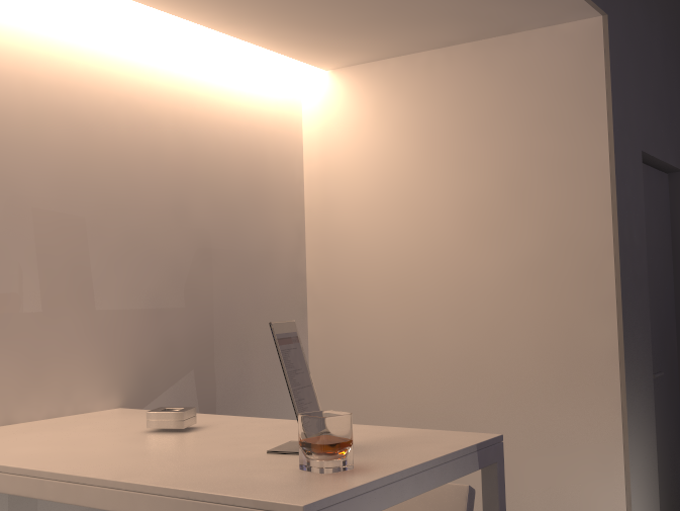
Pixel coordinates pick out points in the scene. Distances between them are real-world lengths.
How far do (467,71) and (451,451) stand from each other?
2.21m

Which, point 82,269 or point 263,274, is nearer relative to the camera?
point 82,269

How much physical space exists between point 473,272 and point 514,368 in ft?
1.47

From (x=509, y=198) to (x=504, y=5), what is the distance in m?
0.82

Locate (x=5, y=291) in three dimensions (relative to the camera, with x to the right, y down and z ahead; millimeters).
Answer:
(-1109, 121, 2902)

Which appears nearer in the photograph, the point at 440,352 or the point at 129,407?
the point at 129,407

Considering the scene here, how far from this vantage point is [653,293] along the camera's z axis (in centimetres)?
446

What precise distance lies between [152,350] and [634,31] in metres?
2.53

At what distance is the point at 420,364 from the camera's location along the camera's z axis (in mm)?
4110

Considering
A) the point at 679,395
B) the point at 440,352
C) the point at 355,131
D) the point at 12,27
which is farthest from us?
the point at 679,395

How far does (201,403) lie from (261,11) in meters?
1.61

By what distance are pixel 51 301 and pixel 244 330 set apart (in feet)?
3.64

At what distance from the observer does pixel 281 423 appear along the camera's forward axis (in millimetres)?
2832

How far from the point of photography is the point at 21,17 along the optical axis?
9.88ft

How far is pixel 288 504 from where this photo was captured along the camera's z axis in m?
1.71

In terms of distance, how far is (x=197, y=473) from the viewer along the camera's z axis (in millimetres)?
2026

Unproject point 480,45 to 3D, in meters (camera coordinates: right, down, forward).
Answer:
(0.62, -0.93, 4.00)

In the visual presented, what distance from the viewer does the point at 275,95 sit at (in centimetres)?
430

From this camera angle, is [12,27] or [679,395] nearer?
[12,27]

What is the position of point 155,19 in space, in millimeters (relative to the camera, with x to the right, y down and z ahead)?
(-752, -959, 3592)

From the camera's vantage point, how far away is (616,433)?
366 centimetres

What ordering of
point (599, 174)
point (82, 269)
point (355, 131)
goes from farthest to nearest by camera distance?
point (355, 131)
point (599, 174)
point (82, 269)

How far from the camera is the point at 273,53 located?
4297 mm
